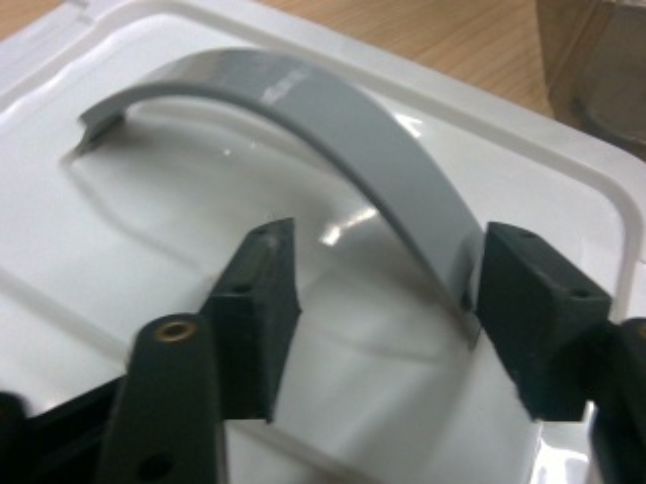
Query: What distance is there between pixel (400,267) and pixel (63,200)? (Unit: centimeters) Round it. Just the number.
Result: 10
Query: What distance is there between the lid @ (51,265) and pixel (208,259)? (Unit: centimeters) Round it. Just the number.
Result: 4
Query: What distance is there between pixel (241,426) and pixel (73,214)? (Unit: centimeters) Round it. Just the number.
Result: 9
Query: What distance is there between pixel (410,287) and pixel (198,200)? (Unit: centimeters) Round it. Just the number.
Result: 7
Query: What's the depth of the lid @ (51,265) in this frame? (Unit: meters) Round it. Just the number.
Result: 0.13
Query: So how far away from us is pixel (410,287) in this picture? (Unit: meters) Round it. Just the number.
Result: 0.11
